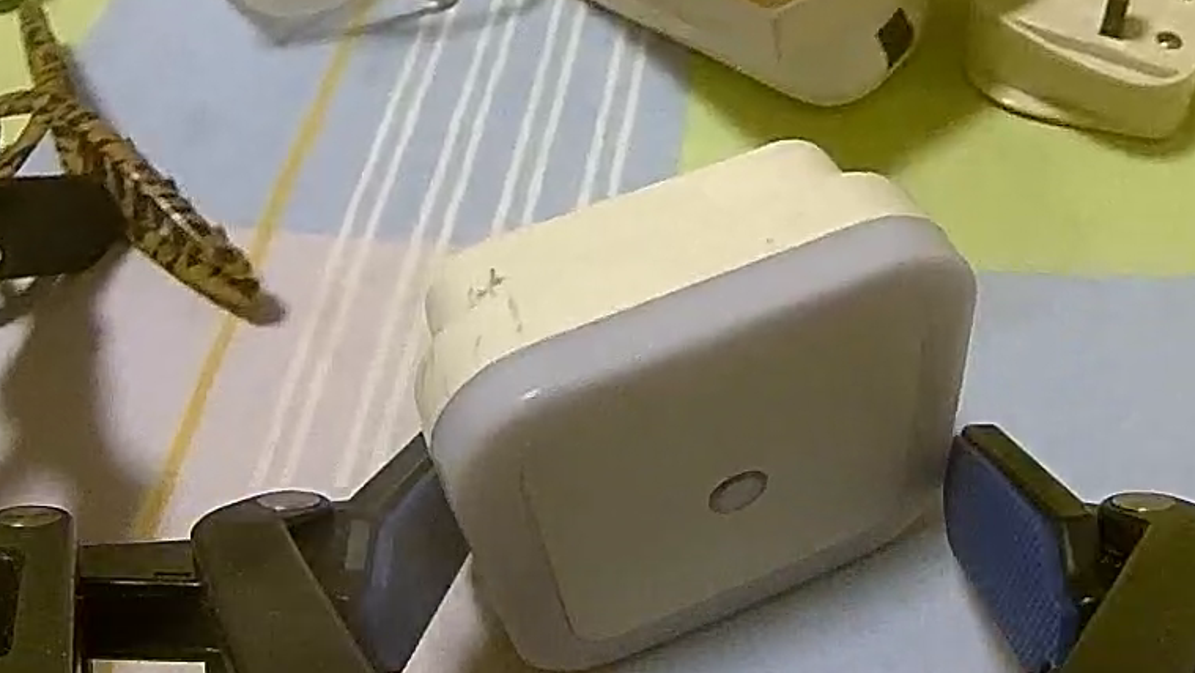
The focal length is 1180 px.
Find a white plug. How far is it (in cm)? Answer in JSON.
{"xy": [702, 401], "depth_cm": 11.0}
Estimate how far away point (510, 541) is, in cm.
11.1
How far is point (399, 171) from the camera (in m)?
0.22
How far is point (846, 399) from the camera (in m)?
0.12
